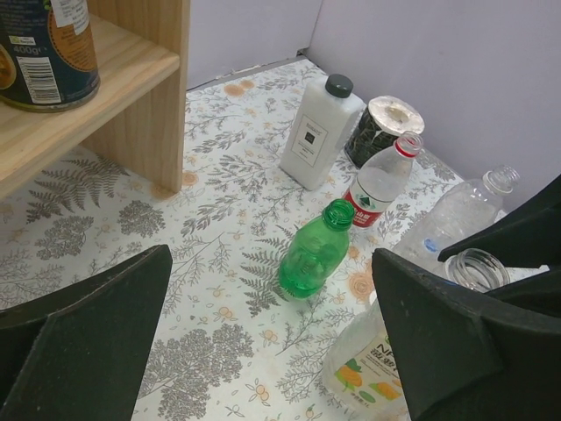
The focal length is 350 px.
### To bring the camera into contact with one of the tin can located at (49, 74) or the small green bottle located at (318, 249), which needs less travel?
the tin can

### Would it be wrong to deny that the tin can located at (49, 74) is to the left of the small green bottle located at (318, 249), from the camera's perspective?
yes

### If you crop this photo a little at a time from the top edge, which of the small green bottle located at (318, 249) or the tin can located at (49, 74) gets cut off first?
the tin can

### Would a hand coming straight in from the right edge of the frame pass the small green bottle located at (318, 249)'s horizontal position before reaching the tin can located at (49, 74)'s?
yes

